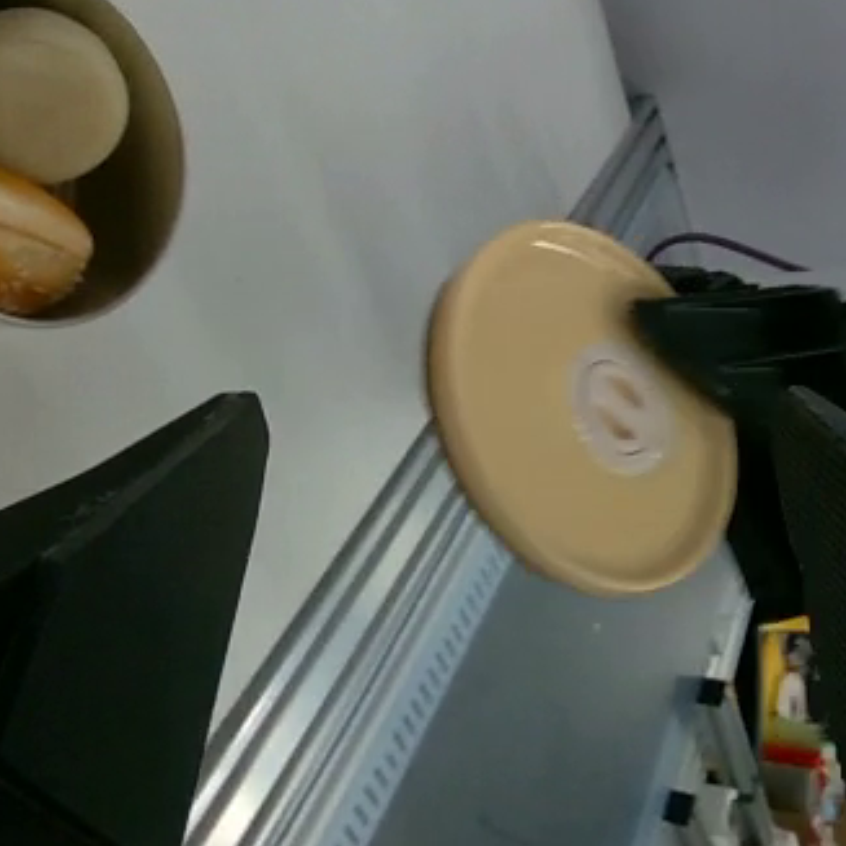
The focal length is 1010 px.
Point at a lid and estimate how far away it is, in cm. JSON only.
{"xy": [583, 451], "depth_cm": 29.6}
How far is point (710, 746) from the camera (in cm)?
99.8
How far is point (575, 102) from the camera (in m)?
0.809
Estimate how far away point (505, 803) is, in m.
0.668
